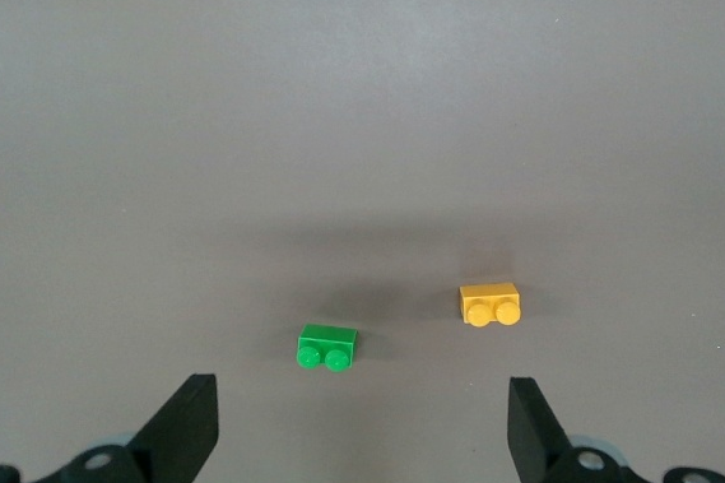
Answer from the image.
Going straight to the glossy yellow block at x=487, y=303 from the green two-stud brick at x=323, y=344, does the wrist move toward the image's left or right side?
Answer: right
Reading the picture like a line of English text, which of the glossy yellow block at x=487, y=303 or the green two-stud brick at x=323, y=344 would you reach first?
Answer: the green two-stud brick
